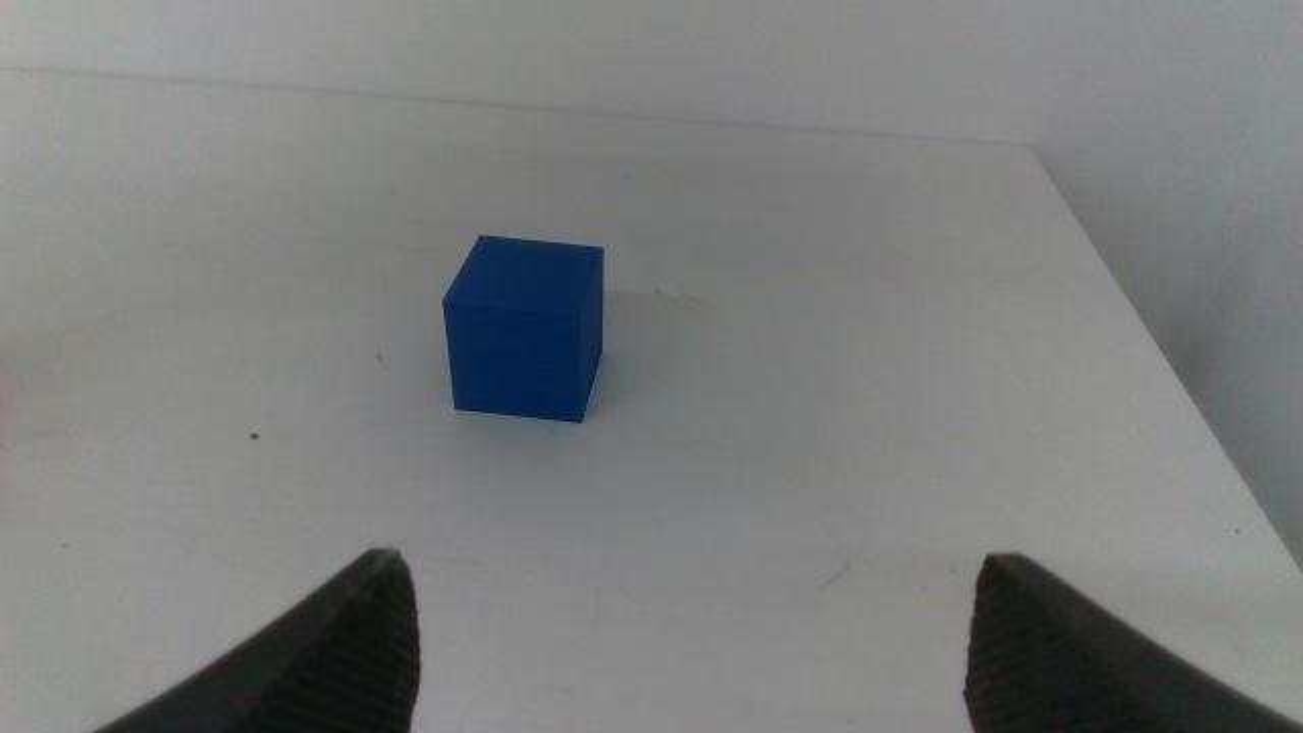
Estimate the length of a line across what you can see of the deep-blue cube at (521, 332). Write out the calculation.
Real span ≈ 7.1 cm
Endpoints: (514, 413), (531, 241)
Span in the image = √((531 - 514)² + (413 - 241)²) = 173 px
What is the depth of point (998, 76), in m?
0.610
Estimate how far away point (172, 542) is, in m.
0.308
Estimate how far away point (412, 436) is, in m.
0.356
